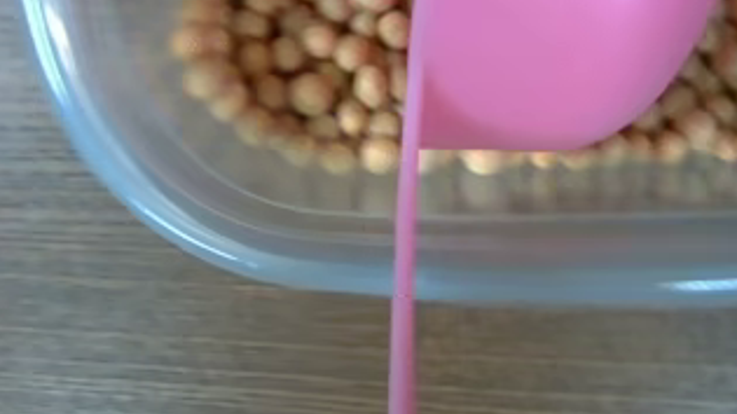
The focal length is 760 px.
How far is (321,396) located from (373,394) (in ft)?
0.044

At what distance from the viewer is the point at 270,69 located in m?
0.159

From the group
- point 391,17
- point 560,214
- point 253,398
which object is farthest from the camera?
point 253,398

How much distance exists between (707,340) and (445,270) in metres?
0.066

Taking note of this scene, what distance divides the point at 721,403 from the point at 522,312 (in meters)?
0.055

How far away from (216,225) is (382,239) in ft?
0.132

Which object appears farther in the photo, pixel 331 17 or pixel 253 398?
pixel 253 398

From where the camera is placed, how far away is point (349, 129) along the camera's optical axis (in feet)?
0.518

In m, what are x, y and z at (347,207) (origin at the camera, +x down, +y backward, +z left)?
(0.000, -0.178, 0.005)

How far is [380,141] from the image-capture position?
15.7 cm

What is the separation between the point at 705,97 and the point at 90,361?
160mm

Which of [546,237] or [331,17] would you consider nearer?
[331,17]

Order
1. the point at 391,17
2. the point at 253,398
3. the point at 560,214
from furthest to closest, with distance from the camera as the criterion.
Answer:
the point at 253,398
the point at 560,214
the point at 391,17

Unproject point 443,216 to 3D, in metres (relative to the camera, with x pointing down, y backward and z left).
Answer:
(0.002, -0.176, -0.018)

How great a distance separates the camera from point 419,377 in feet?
0.616

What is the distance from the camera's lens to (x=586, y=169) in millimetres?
169

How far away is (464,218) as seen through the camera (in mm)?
176

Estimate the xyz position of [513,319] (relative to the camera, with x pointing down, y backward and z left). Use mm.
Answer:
(27, -181, -35)

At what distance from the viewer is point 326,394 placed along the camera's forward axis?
19.1cm

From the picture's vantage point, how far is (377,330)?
186 millimetres

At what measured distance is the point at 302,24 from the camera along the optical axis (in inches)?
6.16

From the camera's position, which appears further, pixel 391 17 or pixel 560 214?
pixel 560 214

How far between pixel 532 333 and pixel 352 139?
2.59 inches
